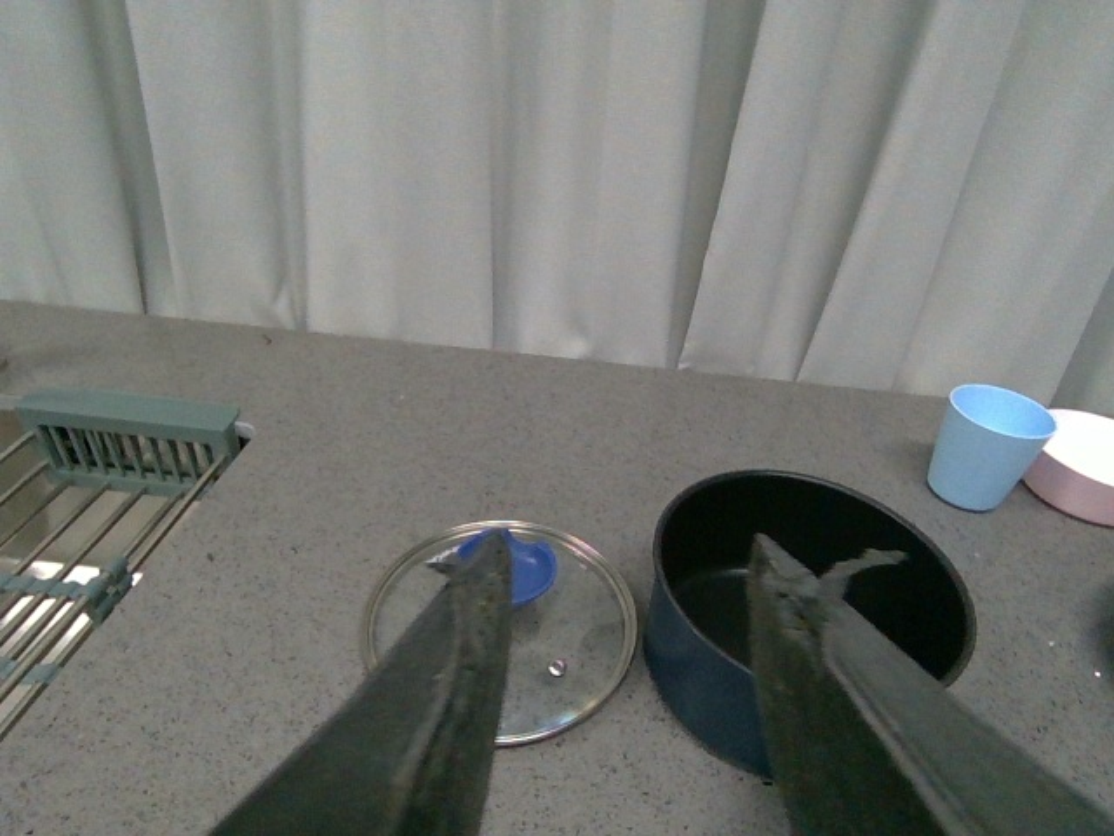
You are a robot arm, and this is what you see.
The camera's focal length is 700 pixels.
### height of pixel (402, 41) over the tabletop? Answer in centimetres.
28.6 centimeters

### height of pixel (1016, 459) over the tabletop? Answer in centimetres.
5.9 centimeters

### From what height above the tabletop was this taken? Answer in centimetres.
34.7 centimeters

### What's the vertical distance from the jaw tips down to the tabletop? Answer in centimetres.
27.5 centimeters

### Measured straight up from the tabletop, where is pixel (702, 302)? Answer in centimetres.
8.3 centimeters

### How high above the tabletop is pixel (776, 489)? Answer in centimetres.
8.1 centimeters

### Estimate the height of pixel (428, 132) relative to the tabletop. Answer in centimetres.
21.4 centimeters

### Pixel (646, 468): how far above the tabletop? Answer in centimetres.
0.0 centimeters

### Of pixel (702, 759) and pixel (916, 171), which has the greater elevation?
pixel (916, 171)

